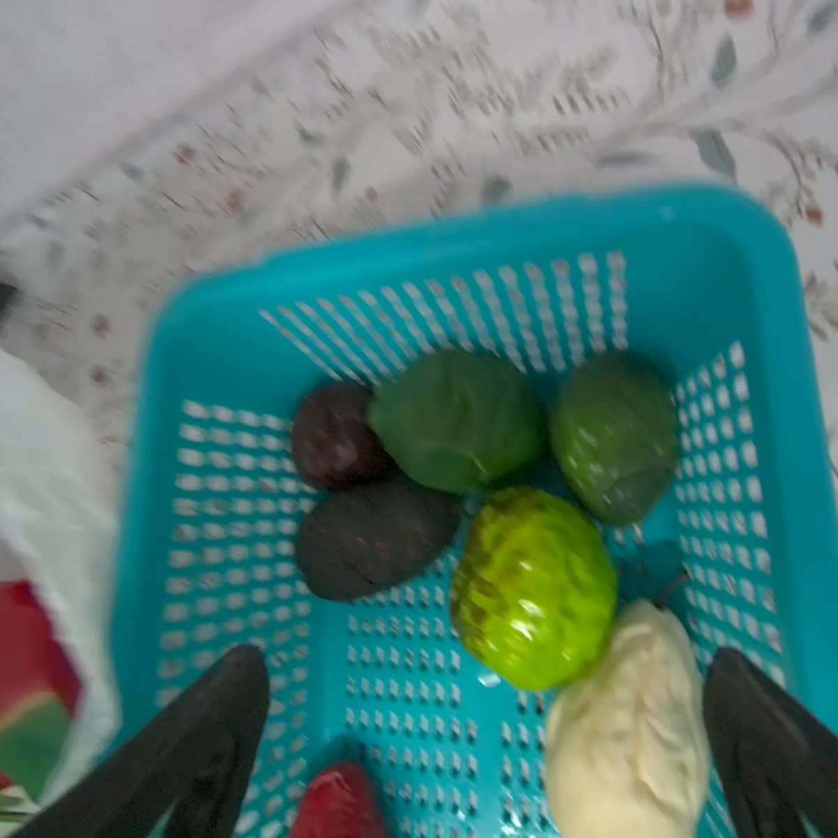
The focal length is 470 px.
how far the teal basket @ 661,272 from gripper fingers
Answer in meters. About 0.147 meters.
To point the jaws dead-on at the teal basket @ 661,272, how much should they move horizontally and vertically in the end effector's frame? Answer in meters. Right by 0.066 meters, then up by 0.053 meters.
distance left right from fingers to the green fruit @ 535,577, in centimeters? Right by 1.8 centimeters.
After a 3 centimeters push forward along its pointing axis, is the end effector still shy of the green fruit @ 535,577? Yes.
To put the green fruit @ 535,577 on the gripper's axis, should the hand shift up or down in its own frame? Down.
